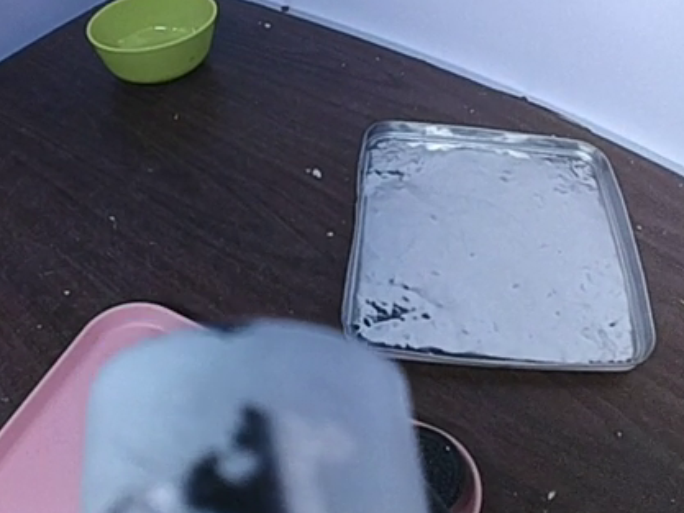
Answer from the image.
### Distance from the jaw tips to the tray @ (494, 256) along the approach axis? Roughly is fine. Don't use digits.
twenty-one centimetres

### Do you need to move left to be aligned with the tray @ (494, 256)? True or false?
false

